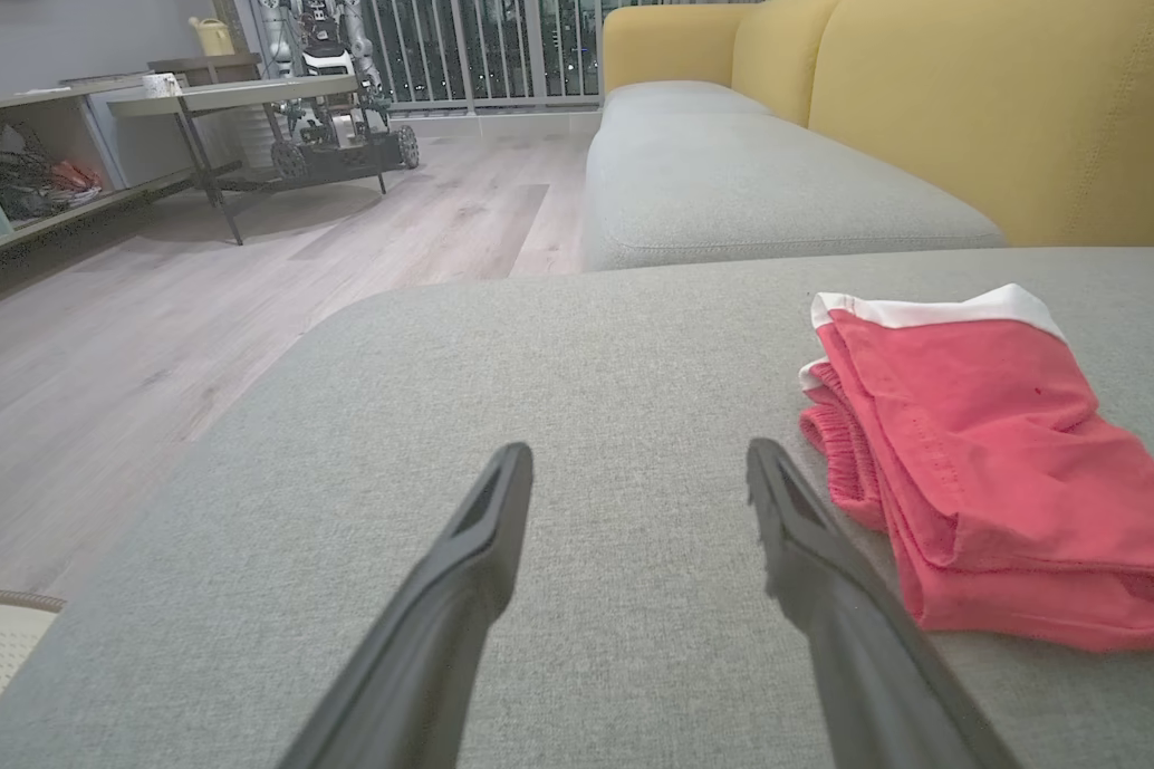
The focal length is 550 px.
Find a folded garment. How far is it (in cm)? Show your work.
Location: (993, 453)
Edge pixels: (842, 294), (1132, 650)
Apparent size = sqrt((1132 - 842)^2 + (650 - 294)^2) = 459 px
Real size ≈ 17.2 cm
Distance from the camera = focal length * real size / apparent size = 550 * 17.2 / 459 = 20.6 cm
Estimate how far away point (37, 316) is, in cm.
142.0
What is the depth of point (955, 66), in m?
0.87
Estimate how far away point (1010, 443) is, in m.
0.23
